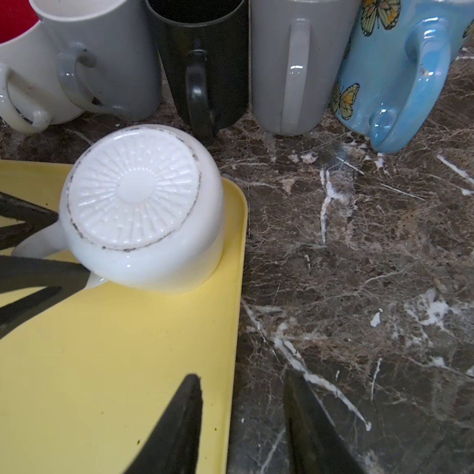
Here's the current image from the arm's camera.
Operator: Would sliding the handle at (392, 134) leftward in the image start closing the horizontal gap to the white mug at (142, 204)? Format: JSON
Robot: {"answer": "yes"}
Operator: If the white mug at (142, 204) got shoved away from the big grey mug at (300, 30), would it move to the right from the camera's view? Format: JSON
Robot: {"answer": "no"}
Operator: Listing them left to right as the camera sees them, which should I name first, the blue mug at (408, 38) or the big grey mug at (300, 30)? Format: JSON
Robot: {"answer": "the big grey mug"}
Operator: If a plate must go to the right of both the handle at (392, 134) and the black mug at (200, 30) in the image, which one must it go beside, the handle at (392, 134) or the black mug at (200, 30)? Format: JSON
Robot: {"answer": "the handle"}
